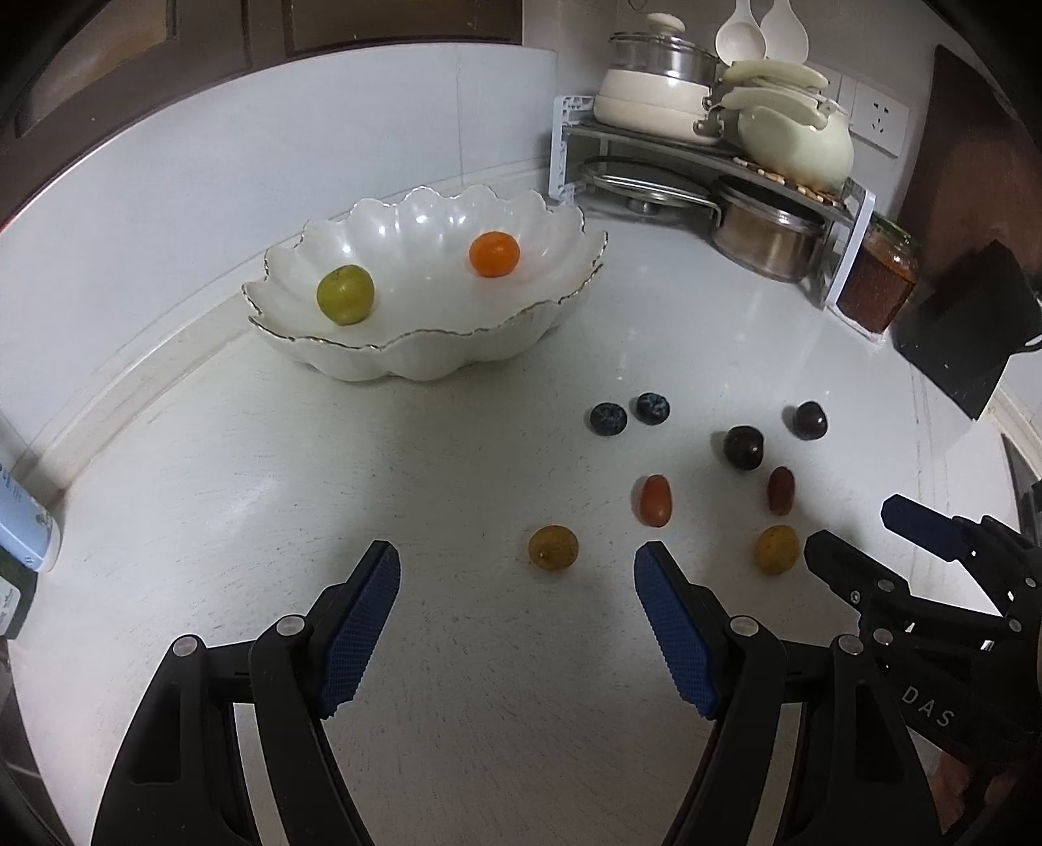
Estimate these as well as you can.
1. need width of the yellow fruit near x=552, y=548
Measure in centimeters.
2.4
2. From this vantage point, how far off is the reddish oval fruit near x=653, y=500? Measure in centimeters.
19.9
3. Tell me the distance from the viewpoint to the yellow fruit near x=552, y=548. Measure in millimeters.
178
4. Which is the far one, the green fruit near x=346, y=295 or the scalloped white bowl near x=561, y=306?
green fruit
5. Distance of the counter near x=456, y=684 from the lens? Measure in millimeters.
154
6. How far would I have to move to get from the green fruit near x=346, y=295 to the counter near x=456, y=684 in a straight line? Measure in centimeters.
27.2
